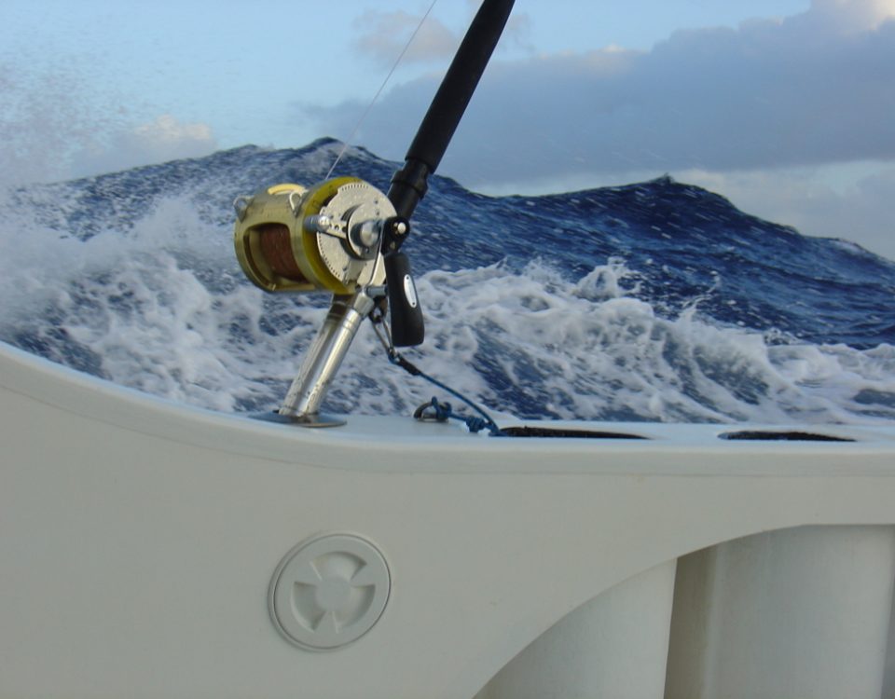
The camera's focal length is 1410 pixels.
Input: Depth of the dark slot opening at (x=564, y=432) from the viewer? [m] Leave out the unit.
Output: 1.45
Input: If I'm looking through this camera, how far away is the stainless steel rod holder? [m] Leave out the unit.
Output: 1.37
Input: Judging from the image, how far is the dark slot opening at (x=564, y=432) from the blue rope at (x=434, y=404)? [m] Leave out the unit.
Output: 0.14
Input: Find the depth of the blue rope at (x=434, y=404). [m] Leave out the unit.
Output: 1.49
